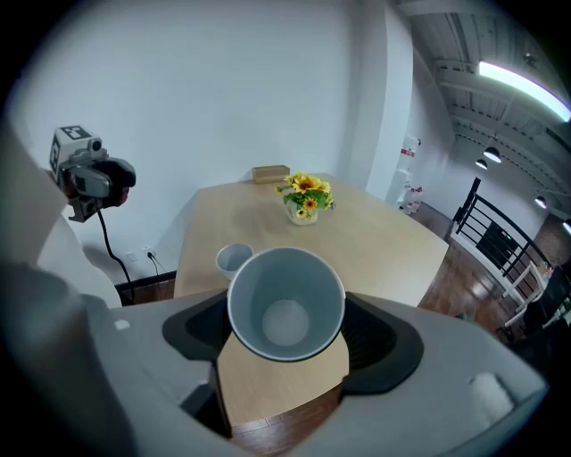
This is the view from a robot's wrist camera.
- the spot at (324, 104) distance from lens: 76 cm
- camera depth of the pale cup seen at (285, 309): 11 cm
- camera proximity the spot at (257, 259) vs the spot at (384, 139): The spot at (257, 259)
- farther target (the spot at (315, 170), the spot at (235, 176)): The spot at (315, 170)
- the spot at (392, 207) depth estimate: 65 cm
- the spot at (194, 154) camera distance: 65 cm
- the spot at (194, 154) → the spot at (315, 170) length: 89 cm
